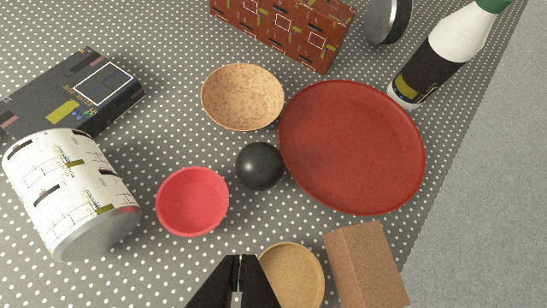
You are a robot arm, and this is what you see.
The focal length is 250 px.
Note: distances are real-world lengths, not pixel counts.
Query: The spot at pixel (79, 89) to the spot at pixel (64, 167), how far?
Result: 13 centimetres
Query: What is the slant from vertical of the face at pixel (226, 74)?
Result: 27°
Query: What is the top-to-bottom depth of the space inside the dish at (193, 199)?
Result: 2 centimetres
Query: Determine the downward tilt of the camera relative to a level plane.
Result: 64°
